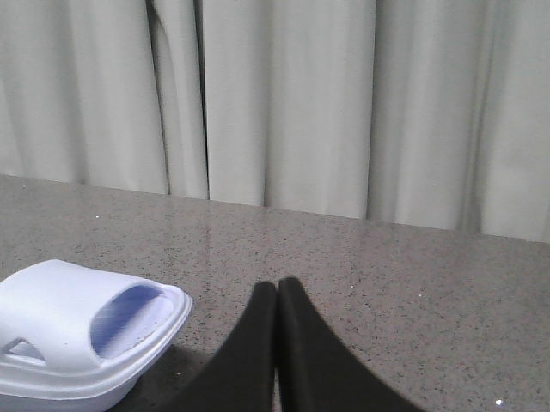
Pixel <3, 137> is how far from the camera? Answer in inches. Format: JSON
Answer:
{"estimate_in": 30.1}
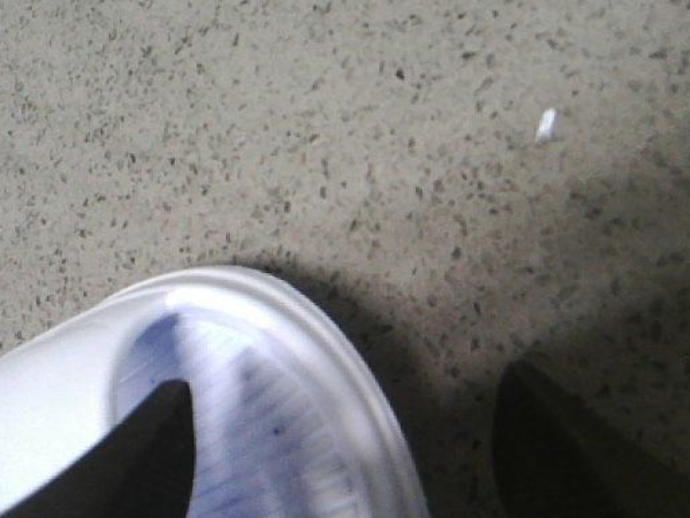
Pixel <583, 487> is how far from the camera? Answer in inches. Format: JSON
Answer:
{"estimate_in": 3.2}
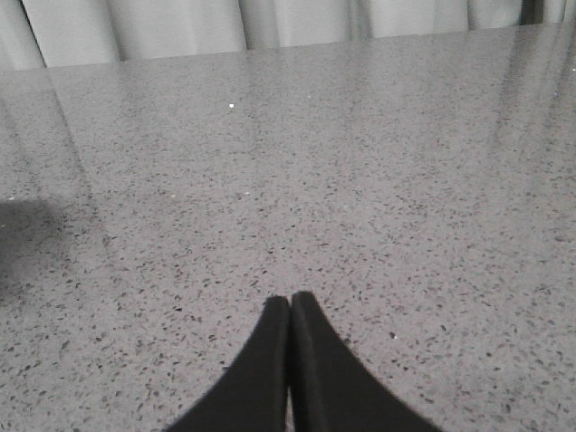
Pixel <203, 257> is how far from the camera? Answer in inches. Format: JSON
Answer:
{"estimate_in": 8.9}
